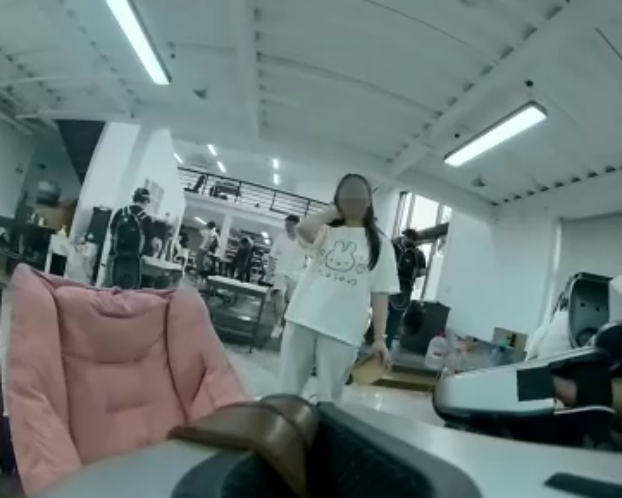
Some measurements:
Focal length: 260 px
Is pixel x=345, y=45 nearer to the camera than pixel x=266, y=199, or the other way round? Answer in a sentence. Of pixel x=266, y=199 and pixel x=345, y=45, the lower depth value goes to pixel x=345, y=45.
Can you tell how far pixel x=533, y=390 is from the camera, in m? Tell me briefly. The scene depth at pixel x=533, y=390 is 0.09 metres.
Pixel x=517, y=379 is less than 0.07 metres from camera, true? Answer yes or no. No
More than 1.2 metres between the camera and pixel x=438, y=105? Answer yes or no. Yes
